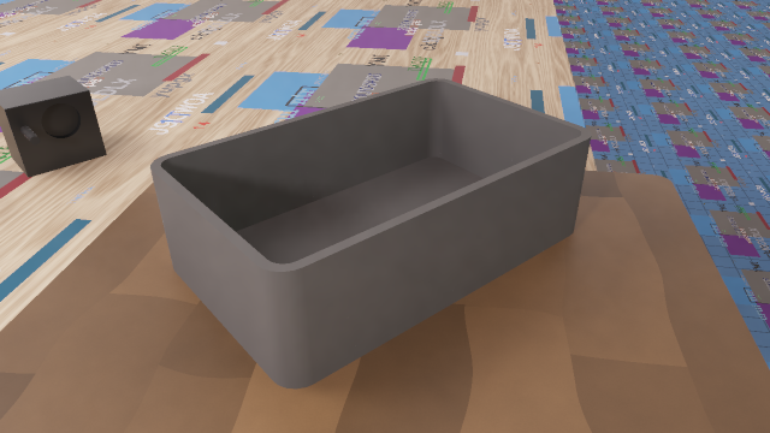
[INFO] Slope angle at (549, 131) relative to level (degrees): 90
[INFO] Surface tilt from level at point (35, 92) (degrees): 0
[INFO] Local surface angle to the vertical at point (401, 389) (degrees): 90
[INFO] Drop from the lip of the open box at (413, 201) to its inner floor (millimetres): 68
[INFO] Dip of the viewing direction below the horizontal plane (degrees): 31
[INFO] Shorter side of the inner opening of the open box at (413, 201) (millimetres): 143
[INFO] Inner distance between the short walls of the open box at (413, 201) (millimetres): 236
